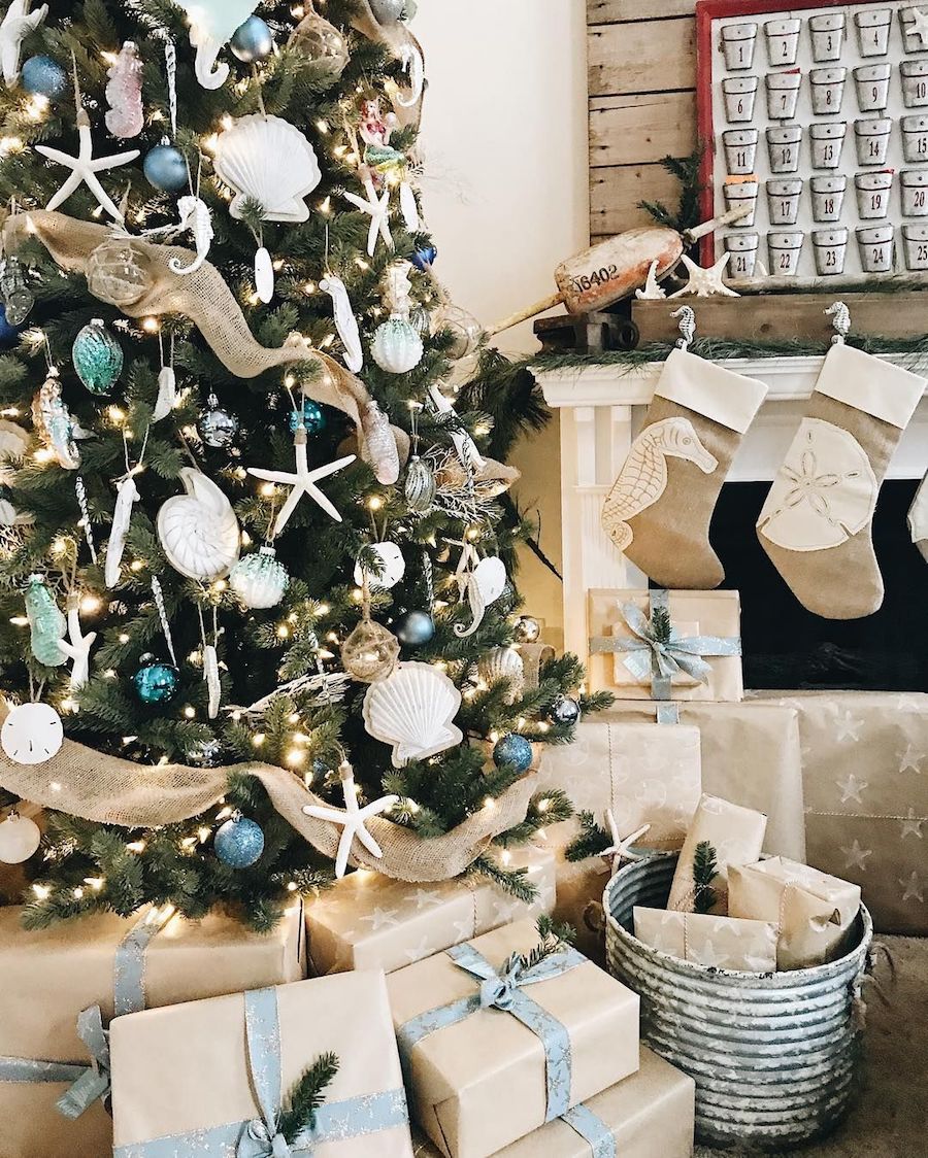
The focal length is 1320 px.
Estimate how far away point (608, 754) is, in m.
2.142
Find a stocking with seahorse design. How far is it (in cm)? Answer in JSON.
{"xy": [682, 470], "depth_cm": 234.1}
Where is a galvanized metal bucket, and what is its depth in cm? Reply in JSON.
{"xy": [741, 1025], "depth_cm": 176.8}
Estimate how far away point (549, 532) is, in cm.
281.9
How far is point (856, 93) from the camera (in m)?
2.419
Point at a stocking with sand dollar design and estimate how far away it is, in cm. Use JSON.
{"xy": [839, 484], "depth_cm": 228.7}
